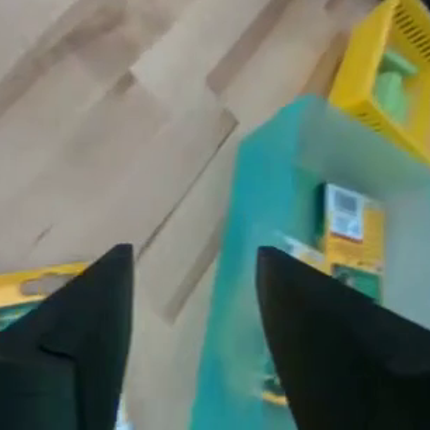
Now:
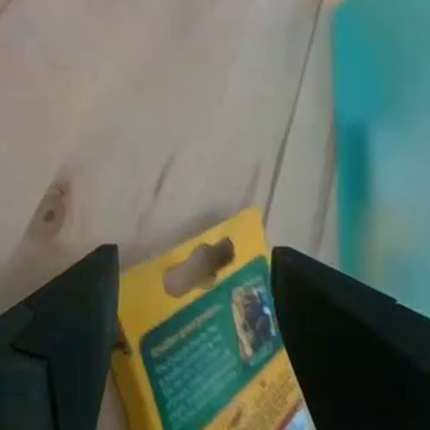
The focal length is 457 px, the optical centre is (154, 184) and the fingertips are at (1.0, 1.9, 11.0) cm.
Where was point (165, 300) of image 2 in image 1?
[16, 295]
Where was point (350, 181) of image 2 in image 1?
[228, 261]
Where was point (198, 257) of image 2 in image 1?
[49, 280]
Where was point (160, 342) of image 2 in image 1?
[8, 313]
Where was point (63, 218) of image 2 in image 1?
out of view
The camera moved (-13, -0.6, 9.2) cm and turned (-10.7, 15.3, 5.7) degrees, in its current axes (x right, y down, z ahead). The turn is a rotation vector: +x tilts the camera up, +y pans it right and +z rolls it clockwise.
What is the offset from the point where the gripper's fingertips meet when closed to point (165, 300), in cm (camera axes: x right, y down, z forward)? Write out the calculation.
In image 1: (16, 295)
Lens distortion: small
Corrected for the turn = (16, 295) rotated by (10.7, -15.3, -5.7) degrees = (-116, 236)
Disparity in x = -116 - 165 = -281 px
Pixels from centre = -116 - 154 = -270 px
Depth = (focal length * move right - pixels from centre * move ahead) / disparity = (457 * (-13) - (-270) * 9.2) / (-281) = (-5941 - (-2484)) / (-281) = -3457 / (-281) = 12.3 cm
Right of the camera = (x - centre x) * depth / focal length = (165 - 154) * 12.3 / 457 = 0.3 cm
Down from the camera = (y - centre y) * depth / focal length = (300 - 184) * 12.3 / 457 = 3.1 cm
Offset = (right, down, depth) - fingertips = (0.3, 3.1, 12.3) - (1.0, 1.9, 11.0) = (-0.7, 1.2, 1.3) cm
Would the fingertips close on that exact spot? maybe
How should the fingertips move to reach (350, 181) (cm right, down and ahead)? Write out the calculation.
In image 1: (228, 261)
Lens distortion: small
Corrected for the turn = (228, 261) rotated by (10.7, -15.3, -5.7) degrees = (108, 173)
Disparity in x = 108 - 350 = -242 px
Pixels from centre = 108 - 154 = -46 px
Depth = (focal length * move right - pixels from centre * move ahead) / disparity = (457 * (-13) - (-46) * 9.2) / (-242) = (-5941 - (-423.2)) / (-242) = -5517.8 / (-242) = 22.8 cm
Right of the camera = (x - centre x) * depth / focal length = (350 - 154) * 22.8 / 457 = 9.8 cm
Down from the camera = (y - centre y) * depth / focal length = (181 - 184) * 22.8 / 457 = -0.1 cm
Offset = (right, down, depth) - fingertips = (9.8, -0.1, 22.8) - (1.0, 1.9, 11.0) = (8.8, -2.0, 11.8) cm
Would the fingertips close on that exact spot? no
